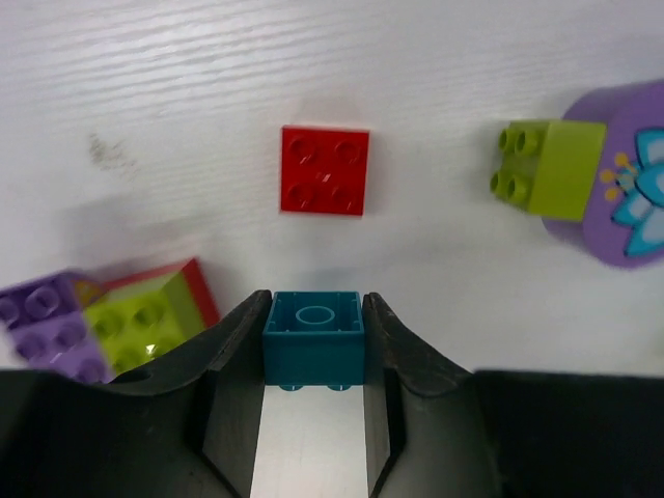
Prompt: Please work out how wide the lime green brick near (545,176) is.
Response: 0.033 m.

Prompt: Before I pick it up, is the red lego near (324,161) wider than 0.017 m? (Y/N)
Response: Y.

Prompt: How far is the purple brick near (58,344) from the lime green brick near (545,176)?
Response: 0.179 m.

